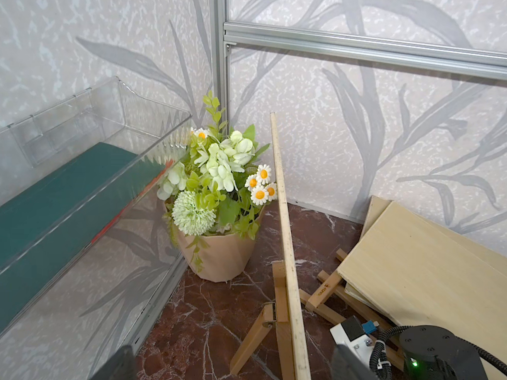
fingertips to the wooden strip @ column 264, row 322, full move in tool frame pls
1.6 inches to the right / 7.3 inches down / 7.0 inches forward
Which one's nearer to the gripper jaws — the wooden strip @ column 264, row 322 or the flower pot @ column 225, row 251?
the wooden strip
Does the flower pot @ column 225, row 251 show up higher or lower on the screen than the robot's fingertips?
higher
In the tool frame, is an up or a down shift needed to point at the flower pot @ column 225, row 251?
down
